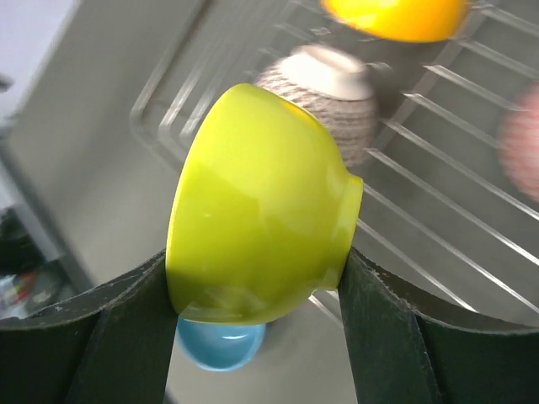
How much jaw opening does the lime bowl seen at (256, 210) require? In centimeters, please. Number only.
6.5
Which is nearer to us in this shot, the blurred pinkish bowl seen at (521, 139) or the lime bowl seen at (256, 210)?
lime bowl
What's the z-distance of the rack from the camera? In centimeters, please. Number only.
30.5
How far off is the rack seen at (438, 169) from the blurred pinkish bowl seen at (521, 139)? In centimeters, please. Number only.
7.3
